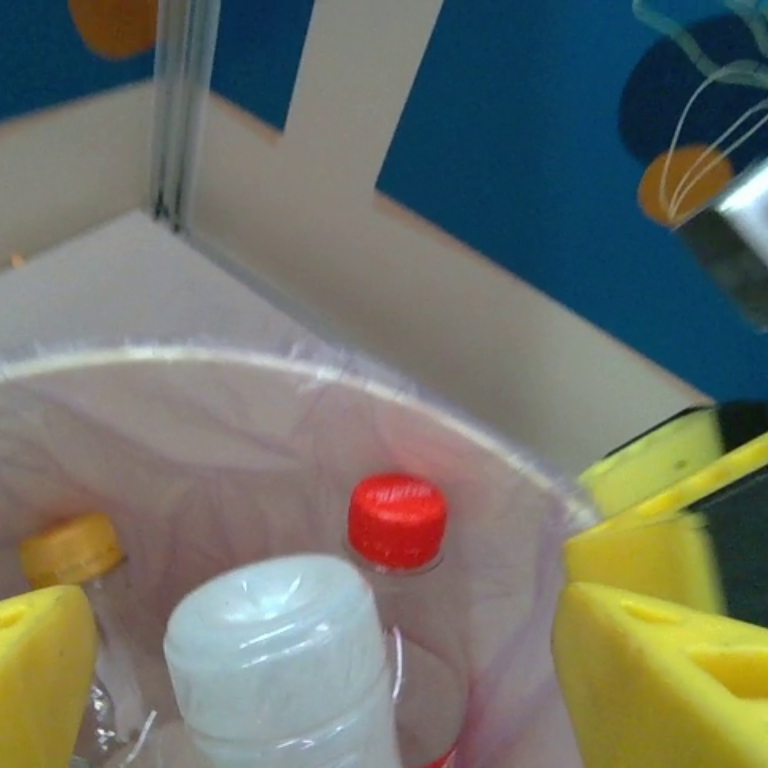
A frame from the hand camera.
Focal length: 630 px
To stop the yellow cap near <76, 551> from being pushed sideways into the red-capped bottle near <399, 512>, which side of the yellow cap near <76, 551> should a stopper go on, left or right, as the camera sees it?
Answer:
right
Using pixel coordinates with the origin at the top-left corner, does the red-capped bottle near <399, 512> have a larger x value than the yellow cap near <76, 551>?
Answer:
yes
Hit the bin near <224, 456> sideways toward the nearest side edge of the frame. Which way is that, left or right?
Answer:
left
